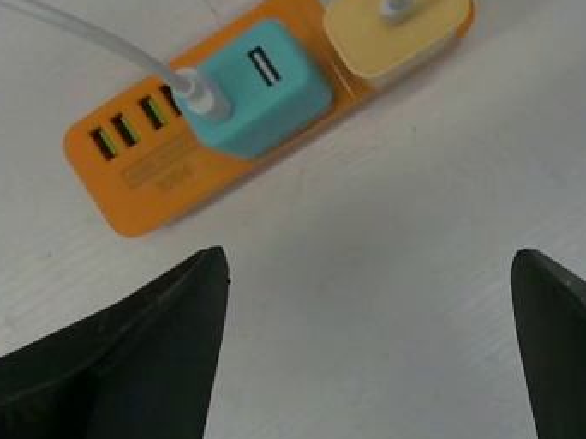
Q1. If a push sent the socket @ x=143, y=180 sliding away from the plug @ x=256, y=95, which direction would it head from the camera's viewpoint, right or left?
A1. left

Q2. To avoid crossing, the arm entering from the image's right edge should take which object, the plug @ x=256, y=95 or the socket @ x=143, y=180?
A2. the plug

